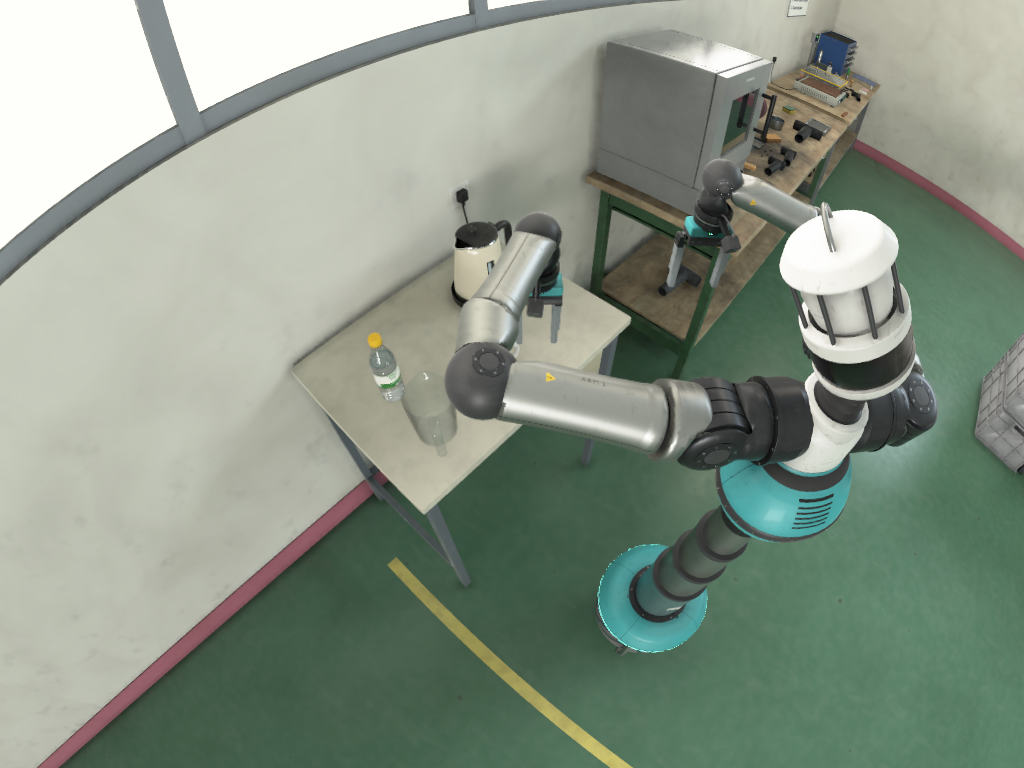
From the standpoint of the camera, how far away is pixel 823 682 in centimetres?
144.8

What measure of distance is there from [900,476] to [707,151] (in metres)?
1.923

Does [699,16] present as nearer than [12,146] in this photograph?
No

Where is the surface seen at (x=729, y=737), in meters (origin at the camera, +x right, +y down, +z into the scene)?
(0.814, 1.323, 1.378)

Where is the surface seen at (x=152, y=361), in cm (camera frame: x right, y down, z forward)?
(-85.4, -5.3, 95.0)

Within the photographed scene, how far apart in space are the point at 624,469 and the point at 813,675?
124.2 centimetres

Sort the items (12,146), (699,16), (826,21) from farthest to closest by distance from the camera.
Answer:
(826,21)
(699,16)
(12,146)

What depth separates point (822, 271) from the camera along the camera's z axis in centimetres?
38.8

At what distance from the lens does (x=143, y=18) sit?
53.2cm

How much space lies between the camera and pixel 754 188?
68.2cm

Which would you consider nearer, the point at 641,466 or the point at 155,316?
the point at 155,316

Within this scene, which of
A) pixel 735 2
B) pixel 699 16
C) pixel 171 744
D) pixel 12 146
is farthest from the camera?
pixel 735 2

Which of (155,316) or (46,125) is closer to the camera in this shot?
(46,125)

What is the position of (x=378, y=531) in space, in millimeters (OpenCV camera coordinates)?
(-558, 617, 1940)

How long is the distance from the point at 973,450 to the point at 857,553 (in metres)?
1.268

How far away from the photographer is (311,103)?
0.911 metres

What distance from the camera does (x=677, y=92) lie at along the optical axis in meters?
1.378

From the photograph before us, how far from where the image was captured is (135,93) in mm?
630

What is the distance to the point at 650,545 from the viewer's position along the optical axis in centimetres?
151.9

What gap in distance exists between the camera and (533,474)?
6.846ft

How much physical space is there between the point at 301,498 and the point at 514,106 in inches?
61.26

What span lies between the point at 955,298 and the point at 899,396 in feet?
12.507

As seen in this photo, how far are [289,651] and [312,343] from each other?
1.255m
